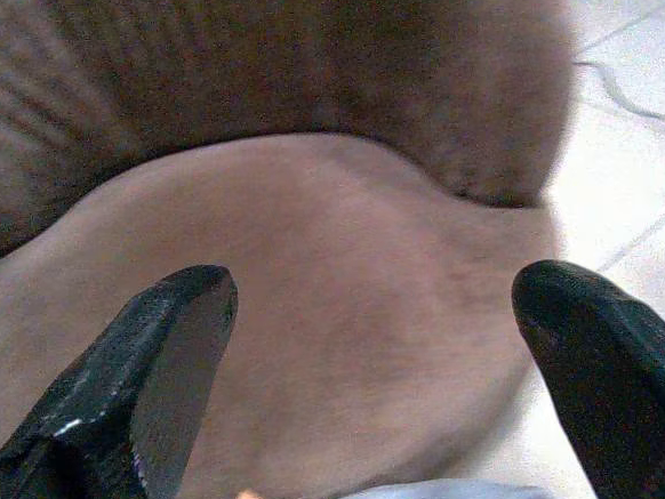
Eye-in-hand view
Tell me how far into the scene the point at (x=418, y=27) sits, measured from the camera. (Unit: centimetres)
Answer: 48.9 centimetres
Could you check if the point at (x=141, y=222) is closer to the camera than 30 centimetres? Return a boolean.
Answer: false
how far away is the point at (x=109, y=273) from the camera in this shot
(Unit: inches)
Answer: 20.6 inches
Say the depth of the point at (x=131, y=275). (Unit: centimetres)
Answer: 51.3 centimetres
